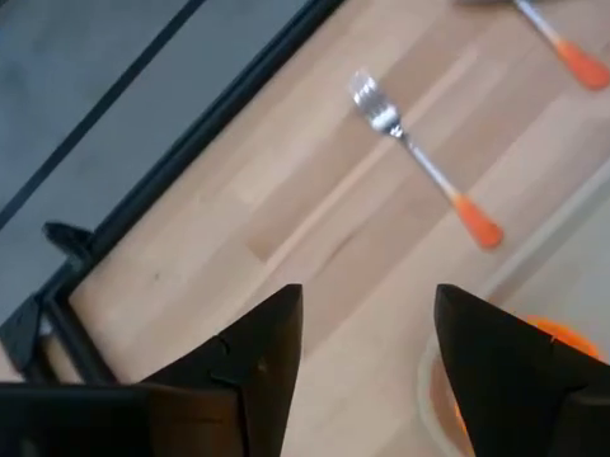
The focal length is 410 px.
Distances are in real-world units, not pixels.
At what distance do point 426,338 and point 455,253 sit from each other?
0.077 m

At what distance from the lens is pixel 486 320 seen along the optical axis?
0.080 meters

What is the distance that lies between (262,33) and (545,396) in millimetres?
1843

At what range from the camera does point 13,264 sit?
70.74 inches

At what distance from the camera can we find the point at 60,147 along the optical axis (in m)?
1.894

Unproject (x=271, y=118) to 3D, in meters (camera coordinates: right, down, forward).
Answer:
(-0.036, -0.118, 0.446)

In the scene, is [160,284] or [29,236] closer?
[160,284]

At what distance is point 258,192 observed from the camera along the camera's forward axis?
0.427 metres

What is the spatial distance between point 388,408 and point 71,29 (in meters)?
2.454

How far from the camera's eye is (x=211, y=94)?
1684 millimetres

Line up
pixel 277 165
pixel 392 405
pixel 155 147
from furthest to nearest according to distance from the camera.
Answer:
pixel 155 147, pixel 277 165, pixel 392 405

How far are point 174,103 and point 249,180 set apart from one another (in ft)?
4.836

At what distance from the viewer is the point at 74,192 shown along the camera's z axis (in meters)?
1.791

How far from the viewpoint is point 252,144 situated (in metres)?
0.445

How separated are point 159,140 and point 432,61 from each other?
59.46 inches

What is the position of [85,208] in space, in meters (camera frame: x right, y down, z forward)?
(-0.918, -0.082, 1.744)

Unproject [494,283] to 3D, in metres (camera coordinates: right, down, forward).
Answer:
(0.150, 0.044, 0.320)

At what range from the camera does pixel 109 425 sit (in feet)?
0.115

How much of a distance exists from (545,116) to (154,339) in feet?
1.409

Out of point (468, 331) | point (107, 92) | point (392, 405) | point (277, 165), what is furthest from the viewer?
point (107, 92)

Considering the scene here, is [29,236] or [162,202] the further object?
[29,236]

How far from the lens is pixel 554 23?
1.225 ft

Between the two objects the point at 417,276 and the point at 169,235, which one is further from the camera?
the point at 169,235
